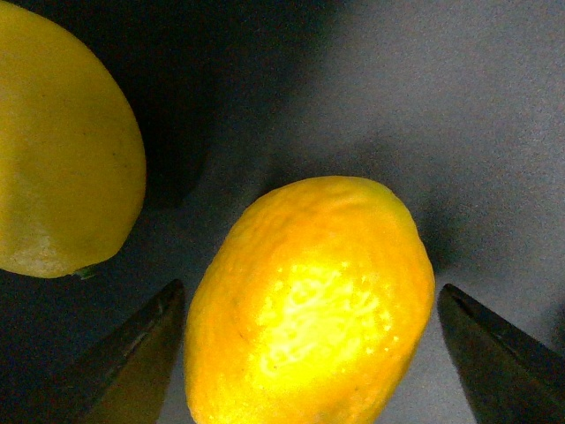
The dimpled yellow lemon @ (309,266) lies at roughly 6.9 centimeters from the camera.
Per the wrist feed, pointing the jaws at the smoother yellow fruit needs a move up.
In the gripper's frame, the dimpled yellow lemon sits relative to its pointing line, up or down, at 2.7 centimeters up.
From the hand's current position, the smoother yellow fruit is to the left.
